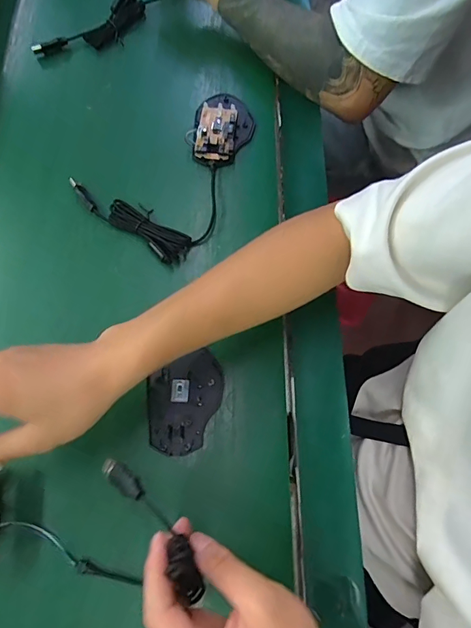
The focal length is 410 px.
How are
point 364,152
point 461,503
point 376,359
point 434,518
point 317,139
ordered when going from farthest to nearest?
point 364,152 > point 376,359 > point 317,139 > point 434,518 > point 461,503

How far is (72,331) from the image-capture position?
1.587 ft

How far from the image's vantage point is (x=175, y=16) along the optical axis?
0.650 meters

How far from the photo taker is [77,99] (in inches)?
21.62

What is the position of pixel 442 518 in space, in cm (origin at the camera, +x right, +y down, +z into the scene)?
(18.3, 18.0, 36.5)

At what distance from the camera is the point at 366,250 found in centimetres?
31.3

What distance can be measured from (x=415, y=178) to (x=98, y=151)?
1.331 ft

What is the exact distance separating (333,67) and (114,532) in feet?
1.782

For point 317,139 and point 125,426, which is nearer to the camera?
point 125,426

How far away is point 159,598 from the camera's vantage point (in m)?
0.243

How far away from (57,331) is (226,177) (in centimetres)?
27.0

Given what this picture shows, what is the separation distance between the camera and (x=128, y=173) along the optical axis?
542mm

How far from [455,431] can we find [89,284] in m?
0.405

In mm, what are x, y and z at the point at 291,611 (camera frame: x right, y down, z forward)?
(36, 190, 264)

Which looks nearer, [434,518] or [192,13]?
[434,518]

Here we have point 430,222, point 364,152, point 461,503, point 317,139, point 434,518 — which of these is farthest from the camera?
point 364,152

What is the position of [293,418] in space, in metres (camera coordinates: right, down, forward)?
(0.056, 0.101, 0.403)

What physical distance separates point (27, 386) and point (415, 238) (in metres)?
0.289

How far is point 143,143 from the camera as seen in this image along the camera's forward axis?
0.549 m

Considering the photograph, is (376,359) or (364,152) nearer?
(376,359)

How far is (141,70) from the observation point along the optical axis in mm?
573

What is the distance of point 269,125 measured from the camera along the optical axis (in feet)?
1.781
